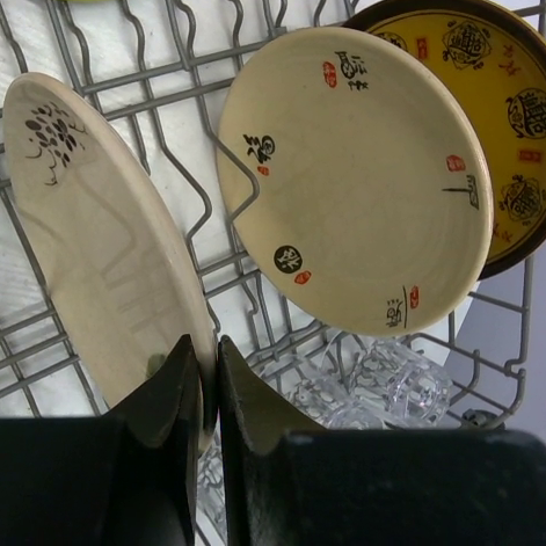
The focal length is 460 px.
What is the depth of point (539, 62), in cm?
17.9
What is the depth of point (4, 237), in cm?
22.6
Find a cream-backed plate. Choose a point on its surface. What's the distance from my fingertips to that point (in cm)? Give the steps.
Where the fingertips would meet: at (206, 330), depth ≈ 14.9 cm
Cream-backed plate: at (368, 224), depth ≈ 22.3 cm
Ahead = object depth - fingertip depth = 22.3 - 14.9 = 7.4 cm
Right of the fingertips ≈ 7.8 cm
Down from the fingertips ≈ -4.3 cm
Straight-line distance = √(ahead² + right² + down²) = √(7.4² + 7.8² + (-4.3)²) = 11.6 cm
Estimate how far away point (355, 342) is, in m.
0.346
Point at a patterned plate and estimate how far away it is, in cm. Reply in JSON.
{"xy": [501, 71], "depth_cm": 19.7}
